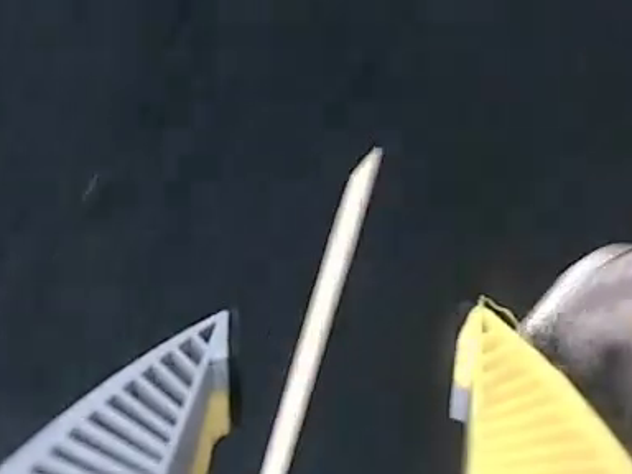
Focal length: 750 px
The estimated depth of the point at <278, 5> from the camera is 30.1 cm.
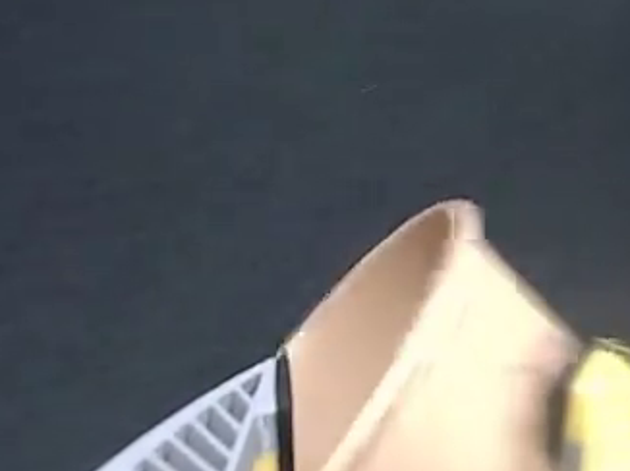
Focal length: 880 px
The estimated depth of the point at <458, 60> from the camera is 20.3 cm.
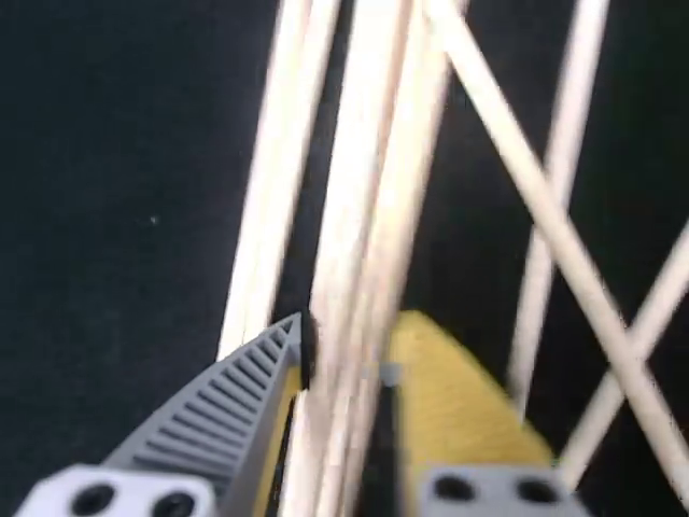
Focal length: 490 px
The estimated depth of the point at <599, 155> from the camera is 8.8 cm.
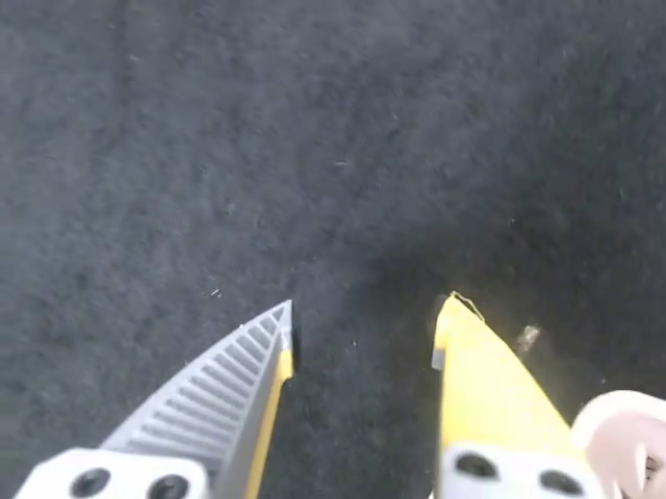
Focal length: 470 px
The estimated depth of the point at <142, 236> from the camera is 16.5 cm.
